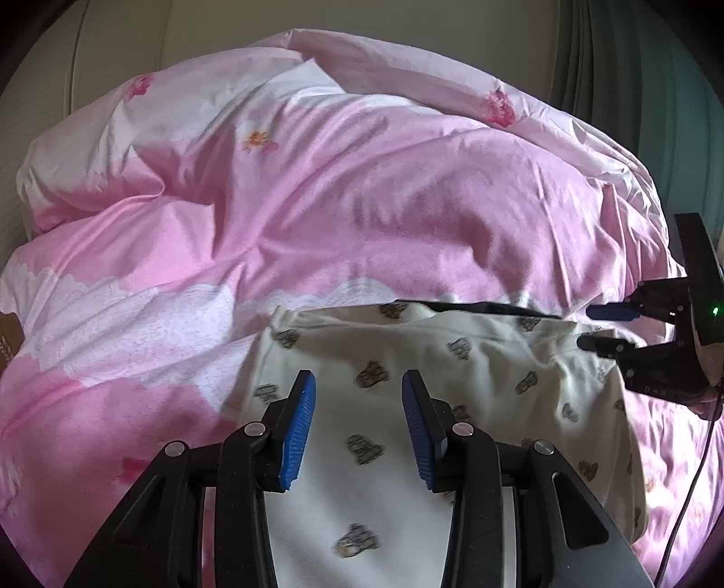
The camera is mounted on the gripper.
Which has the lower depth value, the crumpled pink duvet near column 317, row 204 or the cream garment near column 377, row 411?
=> The cream garment.
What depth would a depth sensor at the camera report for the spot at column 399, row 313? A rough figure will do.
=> 0.19 meters.
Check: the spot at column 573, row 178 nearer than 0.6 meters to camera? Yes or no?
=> Yes.
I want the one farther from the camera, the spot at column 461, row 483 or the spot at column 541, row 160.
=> The spot at column 541, row 160.
